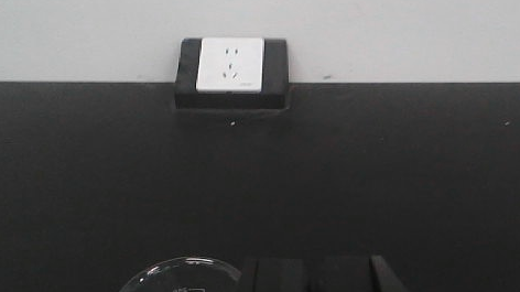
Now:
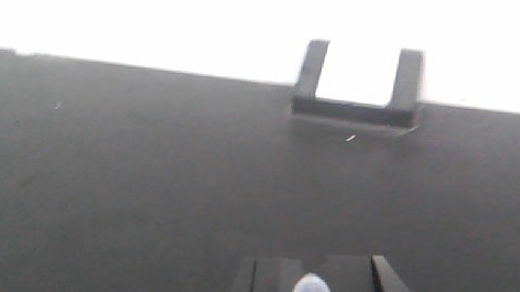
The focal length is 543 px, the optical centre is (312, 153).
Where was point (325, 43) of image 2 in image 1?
[198, 41]
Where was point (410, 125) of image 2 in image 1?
[283, 105]
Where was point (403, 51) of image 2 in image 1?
[267, 40]
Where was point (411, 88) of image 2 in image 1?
[280, 73]
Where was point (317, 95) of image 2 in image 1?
[198, 89]
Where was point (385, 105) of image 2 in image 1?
[259, 90]
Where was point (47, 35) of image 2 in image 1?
out of view
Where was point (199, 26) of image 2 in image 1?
[72, 37]
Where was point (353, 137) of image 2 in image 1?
[234, 122]
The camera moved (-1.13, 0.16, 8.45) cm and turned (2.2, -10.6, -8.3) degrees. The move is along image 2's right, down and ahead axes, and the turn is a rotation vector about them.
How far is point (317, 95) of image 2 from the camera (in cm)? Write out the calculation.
Same point in image 1: (198, 89)
Lens distortion: small
With the camera's turn undone = (198, 89) rotated by (-2.2, 10.6, 8.3) degrees = (309, 103)
Shift in x = 309 - 317 = -8 px, too small to triangulate
Depth by eye: about 65.3 cm
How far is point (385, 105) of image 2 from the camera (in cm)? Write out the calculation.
Same point in image 1: (259, 90)
Lens distortion: small
With the camera's turn undone = (259, 90) rotated by (-2.2, 10.6, 8.3) degrees = (368, 111)
Shift in x = 368 - 385 = -17 px
Pixels from centre = 368 - 312 = 56 px
Depth = (focal length * move right - pixels from centre * move ahead) / shift = (543 * (-1.13) - 56 * 8.45) / (-17) = (-613.59 - 473.2) / (-17) = -1086.79 / (-17) = 63.9 cm
